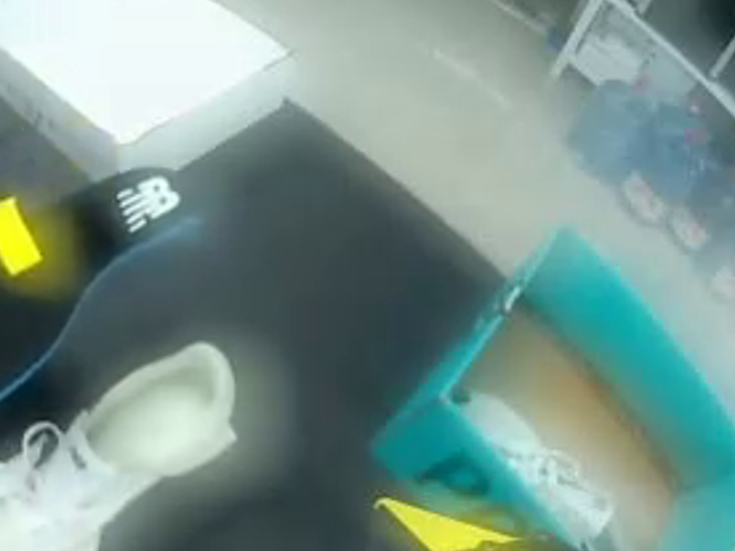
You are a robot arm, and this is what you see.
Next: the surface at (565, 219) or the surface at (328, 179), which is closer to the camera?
surface at (328, 179)

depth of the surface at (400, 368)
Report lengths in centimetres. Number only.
61.4

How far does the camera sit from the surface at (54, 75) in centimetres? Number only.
54.9

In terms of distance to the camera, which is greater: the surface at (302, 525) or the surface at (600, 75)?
surface at (600, 75)

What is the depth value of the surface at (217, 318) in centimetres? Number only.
56.9

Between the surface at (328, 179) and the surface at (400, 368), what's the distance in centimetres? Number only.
26.2

